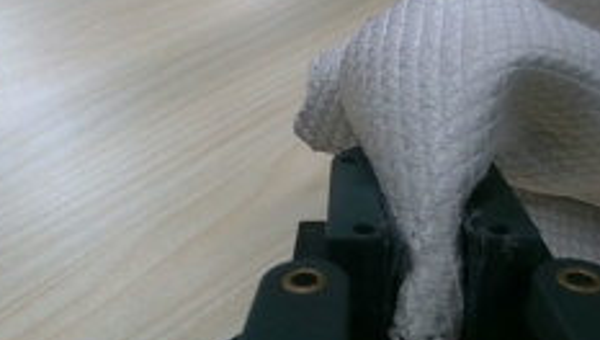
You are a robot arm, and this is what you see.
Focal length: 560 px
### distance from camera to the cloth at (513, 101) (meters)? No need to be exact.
I'd estimate 0.09 m.

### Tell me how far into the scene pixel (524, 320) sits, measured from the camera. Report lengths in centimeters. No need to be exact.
Around 8 cm.

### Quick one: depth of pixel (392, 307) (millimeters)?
83 mm.

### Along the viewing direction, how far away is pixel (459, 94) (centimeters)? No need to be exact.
About 9 cm.

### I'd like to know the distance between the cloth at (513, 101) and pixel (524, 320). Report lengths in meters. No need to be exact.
0.04 m or so.

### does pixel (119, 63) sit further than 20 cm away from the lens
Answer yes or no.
yes

